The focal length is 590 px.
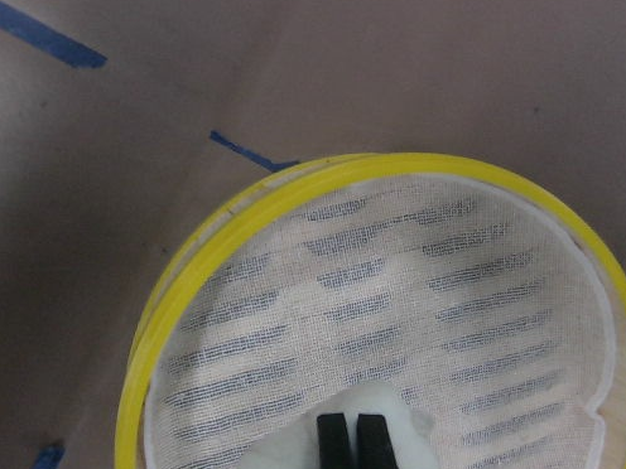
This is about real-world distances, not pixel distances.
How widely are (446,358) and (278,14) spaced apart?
168mm

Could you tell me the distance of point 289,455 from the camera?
6.14 inches

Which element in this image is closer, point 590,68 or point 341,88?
point 341,88

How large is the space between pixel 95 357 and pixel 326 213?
122mm

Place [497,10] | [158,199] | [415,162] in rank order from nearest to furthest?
[415,162]
[158,199]
[497,10]

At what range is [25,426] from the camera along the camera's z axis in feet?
0.828

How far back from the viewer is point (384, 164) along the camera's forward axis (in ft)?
0.659

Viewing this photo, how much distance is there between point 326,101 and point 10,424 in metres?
0.199

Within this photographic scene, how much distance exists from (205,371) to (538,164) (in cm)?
19.2

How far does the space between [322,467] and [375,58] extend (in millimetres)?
195

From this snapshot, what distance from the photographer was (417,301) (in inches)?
9.76

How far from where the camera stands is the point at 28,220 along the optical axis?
0.243 m

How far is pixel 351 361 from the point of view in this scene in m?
0.246

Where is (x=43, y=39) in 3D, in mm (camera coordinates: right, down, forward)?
(-109, -79, 237)

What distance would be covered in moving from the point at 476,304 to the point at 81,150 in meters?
0.179

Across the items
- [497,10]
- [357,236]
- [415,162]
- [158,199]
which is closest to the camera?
[415,162]

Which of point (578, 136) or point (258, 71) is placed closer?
point (258, 71)

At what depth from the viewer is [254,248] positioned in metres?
0.224

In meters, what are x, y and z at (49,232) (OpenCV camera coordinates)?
(-0.111, -0.001, 0.246)

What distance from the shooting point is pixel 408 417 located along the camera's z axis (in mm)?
163

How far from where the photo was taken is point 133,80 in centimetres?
24.7

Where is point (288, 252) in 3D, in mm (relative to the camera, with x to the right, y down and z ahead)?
(-10, 7, 228)
